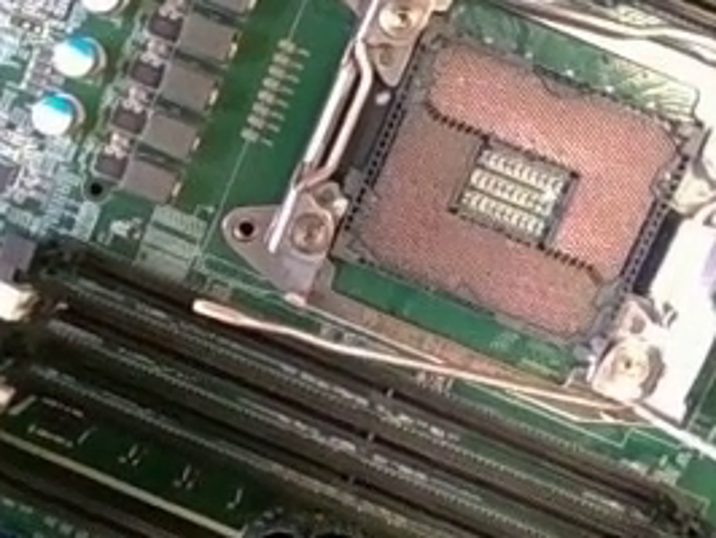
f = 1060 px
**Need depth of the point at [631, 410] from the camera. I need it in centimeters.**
Around 22.4 centimeters.

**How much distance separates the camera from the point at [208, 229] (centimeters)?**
22.2 centimeters.

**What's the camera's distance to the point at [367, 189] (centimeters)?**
Around 21.8 centimeters.

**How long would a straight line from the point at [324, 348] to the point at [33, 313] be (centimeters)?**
Looks like 6.0 centimeters.

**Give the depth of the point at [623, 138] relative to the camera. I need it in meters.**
Estimated at 0.221 meters.

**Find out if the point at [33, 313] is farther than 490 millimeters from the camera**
No.

